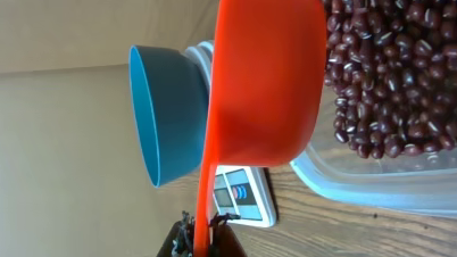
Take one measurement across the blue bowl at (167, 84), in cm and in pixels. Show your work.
Real size ≈ 13.8 cm
Edge pixels: (163, 48), (180, 175)
Size in pixels = sqrt((180 - 163)^2 + (175 - 48)^2) = 128 px
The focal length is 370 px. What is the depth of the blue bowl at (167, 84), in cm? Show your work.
Depth = focal length * real size / size in pixels = 370 * 13.8 / 128 = 39.9 cm
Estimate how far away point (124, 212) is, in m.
1.152
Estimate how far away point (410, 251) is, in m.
0.213
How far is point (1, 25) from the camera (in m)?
0.770
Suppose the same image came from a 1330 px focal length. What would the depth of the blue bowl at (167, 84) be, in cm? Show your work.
Depth = focal length * real size / size in pixels = 1330 * 13.8 / 128 = 143.4 cm
